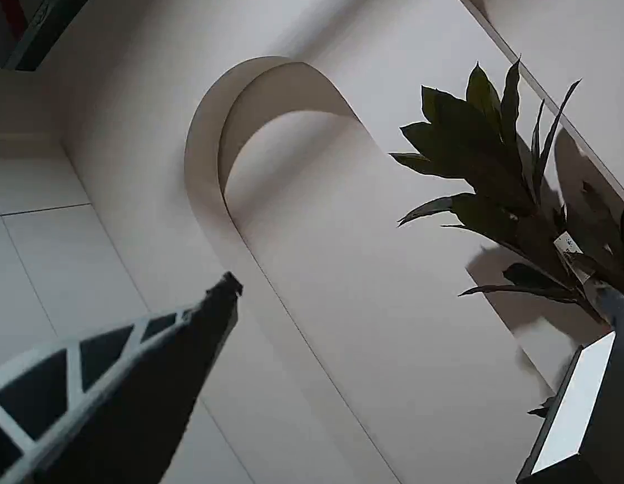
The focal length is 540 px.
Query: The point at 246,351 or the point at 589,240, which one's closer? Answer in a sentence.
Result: The point at 589,240 sits closer.
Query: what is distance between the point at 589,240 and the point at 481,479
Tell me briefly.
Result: About 1.03 meters, straight-line.
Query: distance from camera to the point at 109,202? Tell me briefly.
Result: Maybe 2.41 meters.
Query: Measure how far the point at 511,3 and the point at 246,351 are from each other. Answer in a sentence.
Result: That's roughly 1.55 meters.
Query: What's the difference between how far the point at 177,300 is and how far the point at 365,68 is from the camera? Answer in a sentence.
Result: Depth difference is 0.60 meters.
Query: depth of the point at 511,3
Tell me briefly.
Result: Looks like 1.56 meters.
